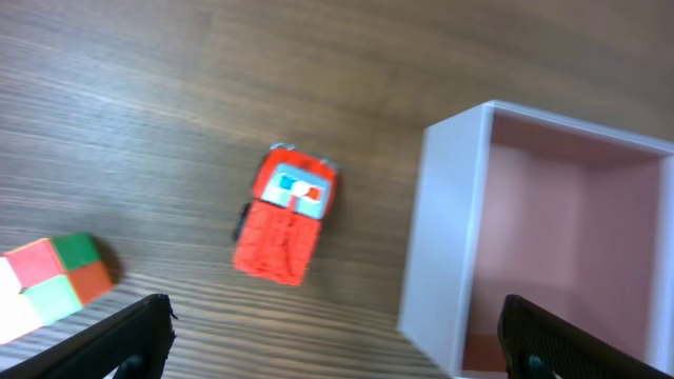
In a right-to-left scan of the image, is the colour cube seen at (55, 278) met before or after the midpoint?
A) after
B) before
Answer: A) after
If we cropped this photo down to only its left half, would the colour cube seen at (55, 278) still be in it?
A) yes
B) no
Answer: A) yes
